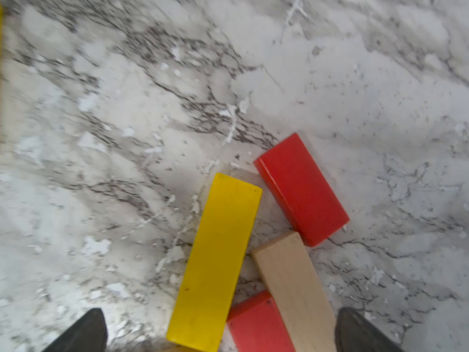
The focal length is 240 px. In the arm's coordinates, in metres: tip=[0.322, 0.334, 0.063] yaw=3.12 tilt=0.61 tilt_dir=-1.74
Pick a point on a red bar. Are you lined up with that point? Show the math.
Red bar: pixel (268, 350)
Spot straight below the gripper: (208, 295)
Offset right in the picture ≈ 0.035 m
Offset up in the picture ≈ -0.028 m
Picture right, in the arm's axes = (cos(yaw), sin(yaw)) = (cos(3.12), sin(3.12)) = (-1.000, 0.022)
Picture up, in the arm's axes = (-sin(yaw), cos(yaw)) = (-0.022, -1.000)
Move = offset right × picture right + offset up × picture up = 0.035 × (-1.000, 0.022) + (-0.028) × (-0.022, -1.000) = (-0.034, 0.029) m
Goal = tip + move = (0.322, 0.334) + (-0.034, 0.029) = (0.288, 0.363) m
Length of the move = √((-0.034)² + 0.029²) = 0.045 m
Lined up (within 0.02 m)? 0.045 ≥ 0.02, so no
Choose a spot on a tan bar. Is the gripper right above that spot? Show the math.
Tan bar: pixel (295, 301)
Spot straight below the gripper: (208, 295)
Offset right in the picture ≈ 0.051 m
Offset up in the picture ≈ -0.004 m
Picture right, in the arm's axes = (cos(yaw), sin(yaw)) = (cos(3.12), sin(3.12)) = (-1.000, 0.022)
Picture up, in the arm's axes = (-sin(yaw), cos(yaw)) = (-0.022, -1.000)
Move = offset right × picture right + offset up × picture up = 0.051 × (-1.000, 0.022) + (-0.004) × (-0.022, -1.000) = (-0.051, 0.005) m
Goal = tip + move = (0.322, 0.334) + (-0.051, 0.005) = (0.271, 0.339) m
Length of the move = √((-0.051)² + 0.005²) = 0.051 m
Lined up (within 0.02 m)? 0.051 ≥ 0.02, so no
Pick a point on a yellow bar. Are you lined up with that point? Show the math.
Yellow bar: pixel (214, 262)
Spot straight below the gripper: (208, 295)
Offset right in the picture ≈ 0.004 m
Offset up in the picture ≈ 0.017 m
Picture right, in the arm's axes = (cos(yaw), sin(yaw)) = (cos(3.12), sin(3.12)) = (-1.000, 0.022)
Picture up, in the arm's axes = (-sin(yaw), cos(yaw)) = (-0.022, -1.000)
Move = offset right × picture right + offset up × picture up = 0.004 × (-1.000, 0.022) + 0.017 × (-0.022, -1.000) = (-0.004, -0.017) m
Goal = tip + move = (0.322, 0.334) + (-0.004, -0.017) = (0.318, 0.317) m
Length of the move = √((-0.004)² + (-0.017)²) = 0.017 m
Lined up (within 0.02 m)? 0.017 < 0.02, so yes
